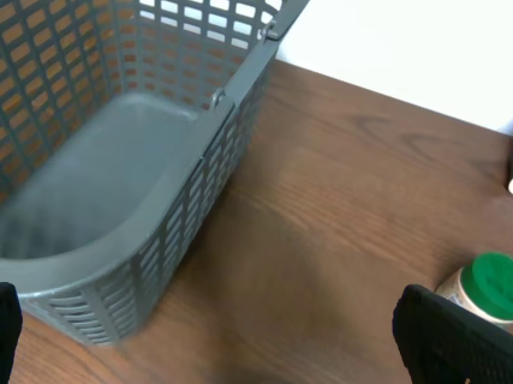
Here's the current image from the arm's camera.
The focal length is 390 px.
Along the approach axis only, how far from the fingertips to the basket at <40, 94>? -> 395 mm
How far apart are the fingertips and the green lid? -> 430 mm
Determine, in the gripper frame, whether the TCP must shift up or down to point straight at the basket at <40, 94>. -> Down
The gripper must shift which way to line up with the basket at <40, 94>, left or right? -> Left
